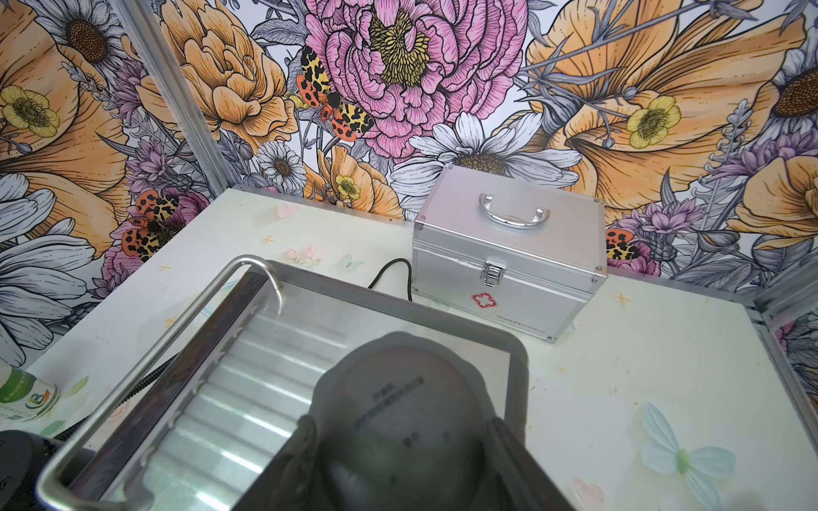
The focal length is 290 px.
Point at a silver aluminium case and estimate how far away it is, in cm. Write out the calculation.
Location: (509, 265)
Edge pixels: (418, 214), (604, 282)
Size in pixels = sqrt((604 - 418)**2 + (282 - 214)**2) = 198 px
Physical size ~ 25.5 cm
Distance from the camera = focal length * physical size / size in pixels = 290 * 25.5 / 198 = 37.3 cm
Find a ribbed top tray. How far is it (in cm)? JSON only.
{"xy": [247, 398], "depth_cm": 15.9}
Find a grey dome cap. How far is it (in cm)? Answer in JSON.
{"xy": [399, 398], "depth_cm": 9.7}
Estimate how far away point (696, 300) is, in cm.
52.3
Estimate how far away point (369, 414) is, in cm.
9.4
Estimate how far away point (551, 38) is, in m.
0.39
